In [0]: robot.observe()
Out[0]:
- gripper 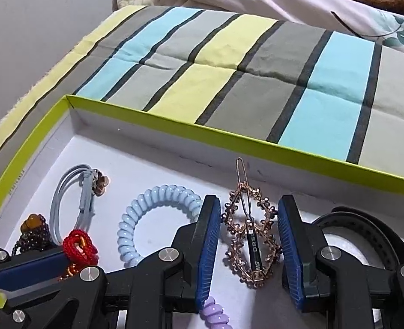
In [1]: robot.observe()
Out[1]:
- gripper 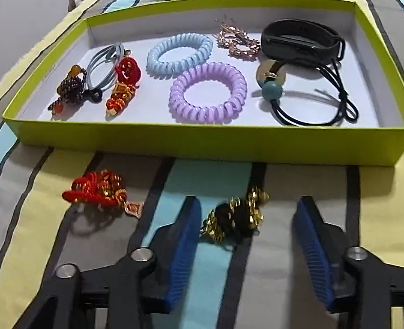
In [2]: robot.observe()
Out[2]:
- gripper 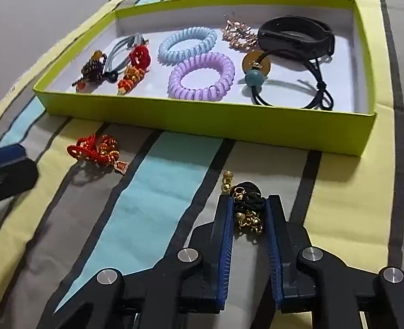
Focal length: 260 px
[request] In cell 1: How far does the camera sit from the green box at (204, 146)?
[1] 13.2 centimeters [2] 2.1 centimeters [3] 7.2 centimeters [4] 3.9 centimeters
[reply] [1]
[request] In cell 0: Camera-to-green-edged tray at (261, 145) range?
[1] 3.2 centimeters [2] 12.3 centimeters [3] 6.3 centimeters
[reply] [2]
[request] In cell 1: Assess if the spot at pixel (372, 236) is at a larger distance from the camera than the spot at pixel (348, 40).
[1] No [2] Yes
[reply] [1]
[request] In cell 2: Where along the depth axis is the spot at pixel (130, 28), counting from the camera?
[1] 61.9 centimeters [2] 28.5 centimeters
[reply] [2]
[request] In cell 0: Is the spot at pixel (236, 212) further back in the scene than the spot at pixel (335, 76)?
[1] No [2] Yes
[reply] [1]
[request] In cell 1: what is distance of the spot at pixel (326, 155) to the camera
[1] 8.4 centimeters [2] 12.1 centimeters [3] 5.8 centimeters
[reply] [2]
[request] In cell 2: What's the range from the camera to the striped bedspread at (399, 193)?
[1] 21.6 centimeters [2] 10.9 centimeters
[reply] [2]
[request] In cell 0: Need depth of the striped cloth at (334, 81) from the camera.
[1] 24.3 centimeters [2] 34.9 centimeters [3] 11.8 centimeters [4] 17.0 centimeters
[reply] [4]
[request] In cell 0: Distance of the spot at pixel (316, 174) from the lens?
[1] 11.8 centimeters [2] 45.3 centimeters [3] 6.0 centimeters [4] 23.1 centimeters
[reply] [1]
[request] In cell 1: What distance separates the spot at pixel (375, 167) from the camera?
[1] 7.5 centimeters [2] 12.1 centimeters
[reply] [2]
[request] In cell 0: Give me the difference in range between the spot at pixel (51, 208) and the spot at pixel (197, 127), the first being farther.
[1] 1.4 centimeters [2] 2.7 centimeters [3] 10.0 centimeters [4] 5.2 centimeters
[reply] [2]
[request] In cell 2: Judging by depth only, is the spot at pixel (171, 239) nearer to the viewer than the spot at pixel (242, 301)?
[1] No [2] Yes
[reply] [1]
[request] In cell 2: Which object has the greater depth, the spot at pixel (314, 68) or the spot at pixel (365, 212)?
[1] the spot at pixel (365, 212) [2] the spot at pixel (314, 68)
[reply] [2]
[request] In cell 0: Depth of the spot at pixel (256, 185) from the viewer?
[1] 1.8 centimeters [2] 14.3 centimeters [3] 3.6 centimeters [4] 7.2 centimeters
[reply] [2]
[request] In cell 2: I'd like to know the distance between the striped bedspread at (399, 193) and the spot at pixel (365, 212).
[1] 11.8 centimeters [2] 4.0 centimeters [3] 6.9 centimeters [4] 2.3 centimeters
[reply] [4]
